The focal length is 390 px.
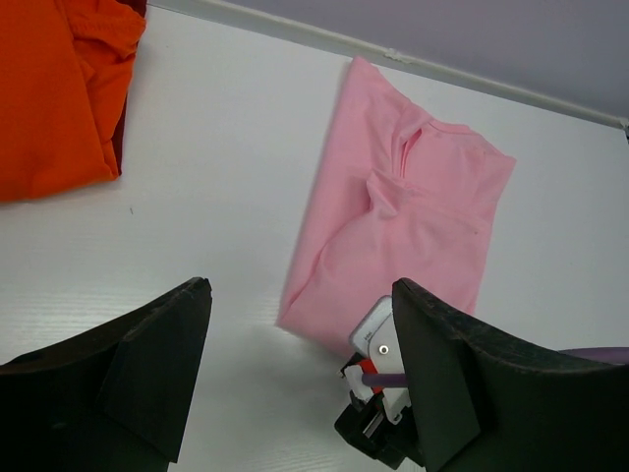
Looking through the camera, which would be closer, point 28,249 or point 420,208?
point 28,249

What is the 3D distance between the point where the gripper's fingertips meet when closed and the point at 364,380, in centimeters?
10.3

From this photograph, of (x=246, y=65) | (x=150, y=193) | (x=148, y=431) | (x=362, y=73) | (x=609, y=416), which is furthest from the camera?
(x=362, y=73)

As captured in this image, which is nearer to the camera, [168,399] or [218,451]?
[168,399]

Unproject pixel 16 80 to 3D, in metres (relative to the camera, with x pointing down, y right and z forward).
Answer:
(-0.126, -0.236, 0.299)

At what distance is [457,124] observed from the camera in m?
0.543

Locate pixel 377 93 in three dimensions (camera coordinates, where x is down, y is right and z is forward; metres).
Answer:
(-0.192, 0.079, 0.498)

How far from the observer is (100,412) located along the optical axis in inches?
2.89

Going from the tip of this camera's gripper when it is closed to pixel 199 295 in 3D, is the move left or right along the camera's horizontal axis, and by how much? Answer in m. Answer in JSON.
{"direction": "left", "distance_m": 0.035}

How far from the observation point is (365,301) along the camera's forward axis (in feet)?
1.366

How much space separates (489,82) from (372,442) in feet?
1.891

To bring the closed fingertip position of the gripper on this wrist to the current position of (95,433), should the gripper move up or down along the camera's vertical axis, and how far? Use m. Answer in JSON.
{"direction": "down", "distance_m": 0.020}

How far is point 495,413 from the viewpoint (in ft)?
0.213

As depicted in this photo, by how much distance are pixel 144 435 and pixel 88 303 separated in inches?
11.13

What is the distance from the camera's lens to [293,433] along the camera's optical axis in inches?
14.08

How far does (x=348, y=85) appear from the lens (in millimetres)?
487

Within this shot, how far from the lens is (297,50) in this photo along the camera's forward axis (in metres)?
0.481

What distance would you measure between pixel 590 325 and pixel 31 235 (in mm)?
677

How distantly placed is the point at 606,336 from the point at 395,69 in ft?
1.599

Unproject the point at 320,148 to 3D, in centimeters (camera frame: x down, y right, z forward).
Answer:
(-10.9, 0.4, 45.5)

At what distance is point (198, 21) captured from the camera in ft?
1.446

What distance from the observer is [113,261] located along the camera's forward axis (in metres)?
0.344

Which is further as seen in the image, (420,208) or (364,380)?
(420,208)

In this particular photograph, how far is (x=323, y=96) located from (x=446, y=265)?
0.257 metres

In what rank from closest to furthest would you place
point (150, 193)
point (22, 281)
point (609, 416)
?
point (609, 416)
point (22, 281)
point (150, 193)

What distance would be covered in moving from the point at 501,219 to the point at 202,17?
0.461 metres

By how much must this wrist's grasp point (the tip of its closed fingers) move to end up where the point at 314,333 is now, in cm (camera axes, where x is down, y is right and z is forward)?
(7.7, 0.2, 23.8)
